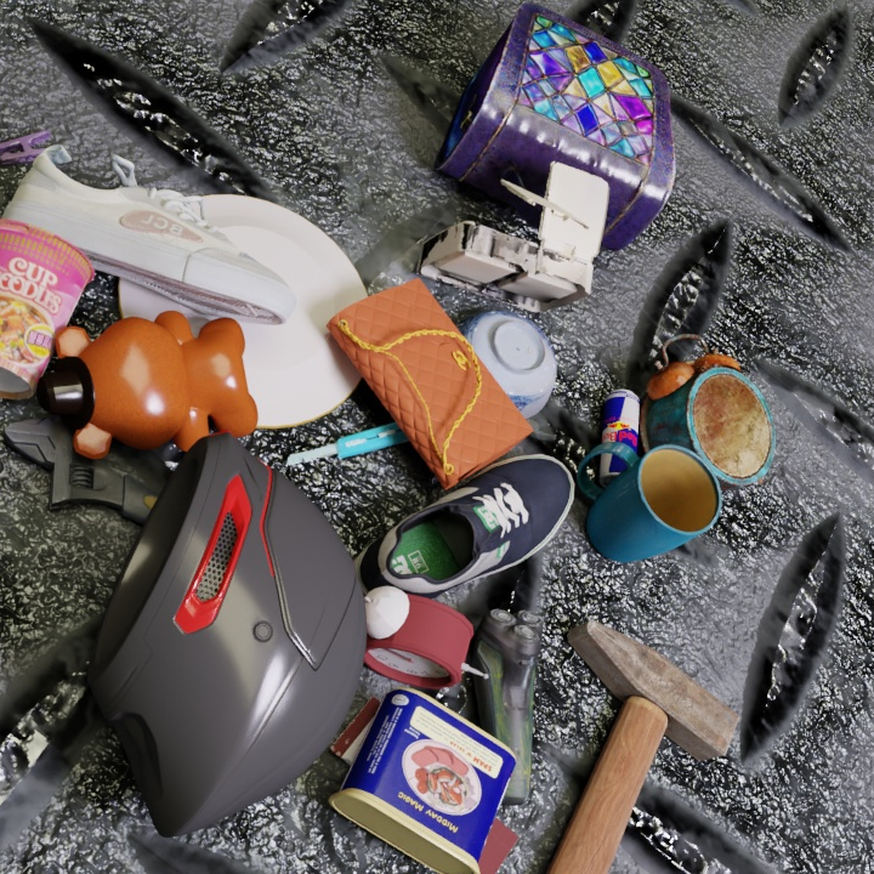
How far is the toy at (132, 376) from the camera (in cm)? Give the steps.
Edge pixels: (37, 398), (244, 369)
True size across the line of sight ≈ 16.0 cm
Size in the image = √((244 - 37)² + (398 - 369)²) = 209 px
Focal length ≈ 1110 px
Distance from the camera = focal length × true size / size in the image = 1110 × 16.0 / 209 = 85.0 cm
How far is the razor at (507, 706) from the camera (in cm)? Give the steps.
Edge pixels: (519, 611), (505, 804)
True size across the line of sight ≈ 15.3 cm
Size in the image = √((519 - 505)² + (804 - 611)²) = 194 px
Distance from the camera = focal length × true size / size in the image = 1110 × 15.3 / 194 = 87.5 cm
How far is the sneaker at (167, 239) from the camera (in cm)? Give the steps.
Edge pixels: (21, 179), (293, 311)
True size across the line of sight ≈ 24.1 cm
Size in the image = √((293 - 21)² + (311 - 179)²) = 302 px
Distance from the camera = focal length × true size / size in the image = 1110 × 24.1 / 302 = 88.6 cm
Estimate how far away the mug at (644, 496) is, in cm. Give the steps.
Edge pixels: (596, 551), (706, 464)
True size across the line of sight ≈ 12.3 cm
Size in the image = √((706 - 596)² + (551 - 464)²) = 140 px
Distance from the camera = focal length × true size / size in the image = 1110 × 12.3 / 140 = 97.5 cm
